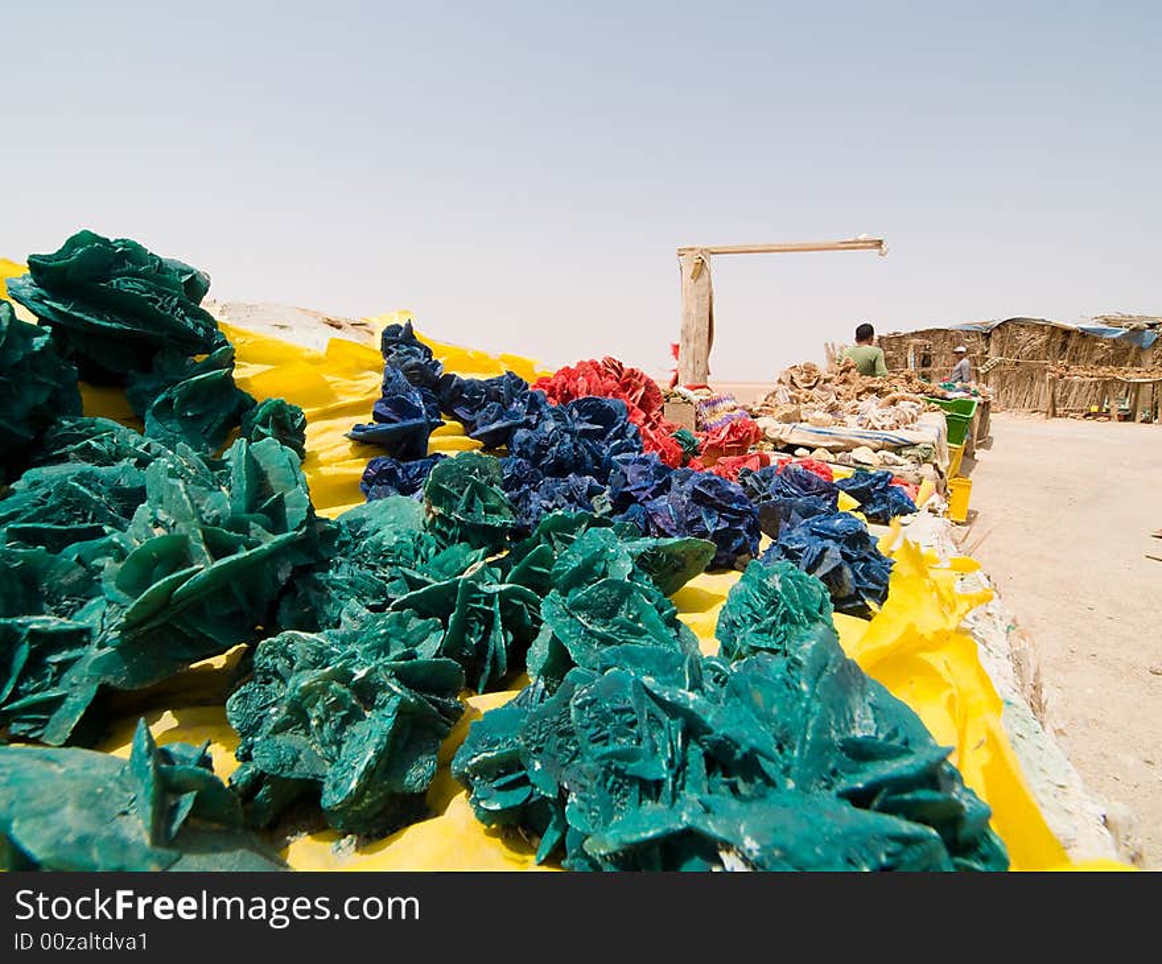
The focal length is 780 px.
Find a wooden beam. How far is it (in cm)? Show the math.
Pixel: (788, 248)
Edges: (678, 251), (884, 246)
Size in pixels = sqrt((884 - 678)^2 + (251 - 246)^2) = 206 px
True size ≈ 130.0 cm
Depth = focal length * true size / size in pixels = 780 * 130.0 / 206 = 492.2 cm
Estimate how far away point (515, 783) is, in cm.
121.5
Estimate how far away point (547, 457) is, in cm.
206.4
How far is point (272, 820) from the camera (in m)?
1.251
